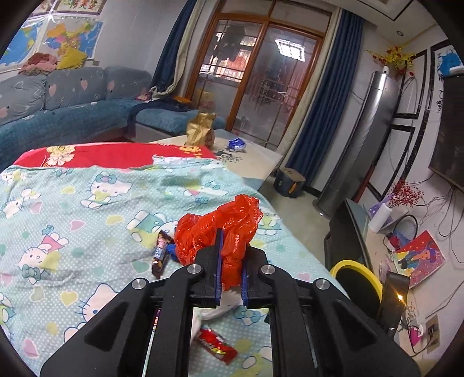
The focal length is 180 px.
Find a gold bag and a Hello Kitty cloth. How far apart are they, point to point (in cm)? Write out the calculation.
Gold bag: pixel (200, 129), depth ≈ 99.7 cm
Hello Kitty cloth: pixel (86, 203), depth ≈ 26.3 cm
Gap across the image ≈ 39.9 cm
Depth gap = 99.7 − 26.3 = 73.4 cm
Straight-line distance = √(gap across the image² + depth gap²) = √(39.9² + 73.4²) = 83.5 cm
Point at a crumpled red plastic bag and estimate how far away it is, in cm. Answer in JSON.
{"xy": [223, 223], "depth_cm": 10.6}
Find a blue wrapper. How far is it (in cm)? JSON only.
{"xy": [237, 143], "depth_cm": 133.3}
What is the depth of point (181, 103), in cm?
206.7
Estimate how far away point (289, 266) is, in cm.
30.4
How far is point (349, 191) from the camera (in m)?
1.645
